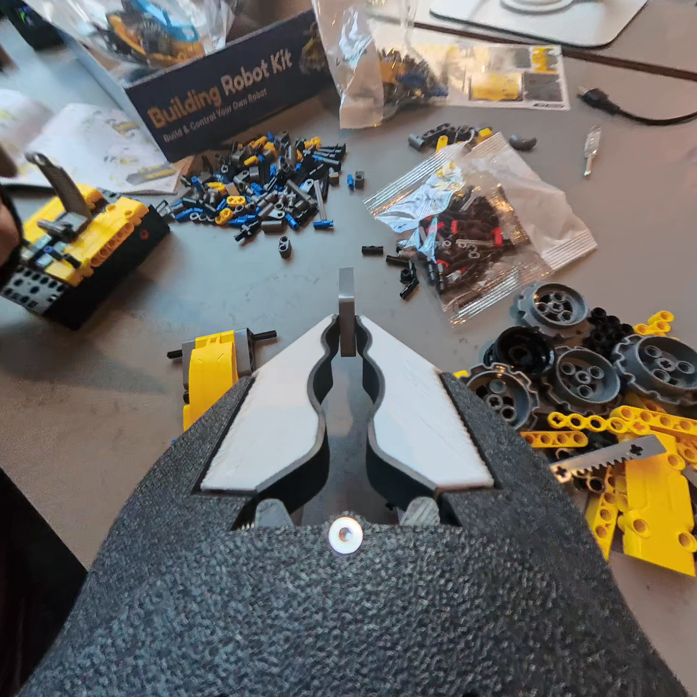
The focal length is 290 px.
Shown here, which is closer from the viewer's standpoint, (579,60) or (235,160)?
(235,160)

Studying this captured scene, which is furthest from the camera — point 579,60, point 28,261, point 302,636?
point 579,60

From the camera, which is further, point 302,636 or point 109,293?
point 109,293

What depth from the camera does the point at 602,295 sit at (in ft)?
0.623

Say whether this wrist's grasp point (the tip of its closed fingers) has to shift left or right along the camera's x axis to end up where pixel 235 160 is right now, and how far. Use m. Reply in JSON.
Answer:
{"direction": "left", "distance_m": 0.100}

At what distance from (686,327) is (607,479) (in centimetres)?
11.7

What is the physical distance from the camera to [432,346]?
18.3cm

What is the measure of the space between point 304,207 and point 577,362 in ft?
0.711

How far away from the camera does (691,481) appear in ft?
0.443

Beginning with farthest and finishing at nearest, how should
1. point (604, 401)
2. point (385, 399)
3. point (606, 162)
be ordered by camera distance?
point (606, 162) → point (604, 401) → point (385, 399)

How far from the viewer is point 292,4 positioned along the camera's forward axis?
0.338 meters

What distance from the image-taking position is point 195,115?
25.9 centimetres

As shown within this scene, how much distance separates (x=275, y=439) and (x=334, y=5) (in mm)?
372

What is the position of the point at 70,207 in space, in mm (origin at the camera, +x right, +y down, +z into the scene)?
(-191, -97, 201)

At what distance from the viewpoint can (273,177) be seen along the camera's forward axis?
255 millimetres

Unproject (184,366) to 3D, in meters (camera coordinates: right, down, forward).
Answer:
(-0.097, 0.011, 0.172)

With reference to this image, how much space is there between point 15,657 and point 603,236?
490 millimetres

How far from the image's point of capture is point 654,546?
11.9 centimetres

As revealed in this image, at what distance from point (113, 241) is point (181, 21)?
0.877 feet

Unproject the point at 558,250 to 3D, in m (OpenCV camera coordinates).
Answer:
(0.142, -0.066, 0.198)

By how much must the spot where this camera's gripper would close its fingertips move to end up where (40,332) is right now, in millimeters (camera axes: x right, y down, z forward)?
(-216, 3, 53)

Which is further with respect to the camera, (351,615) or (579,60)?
(579,60)

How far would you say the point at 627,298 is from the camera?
188mm

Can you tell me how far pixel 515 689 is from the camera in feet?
0.121

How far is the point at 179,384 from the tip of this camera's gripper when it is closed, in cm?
11.5

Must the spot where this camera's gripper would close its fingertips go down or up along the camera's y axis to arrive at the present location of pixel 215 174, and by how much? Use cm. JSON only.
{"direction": "up", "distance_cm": 14.0}

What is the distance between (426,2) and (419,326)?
1.648 feet
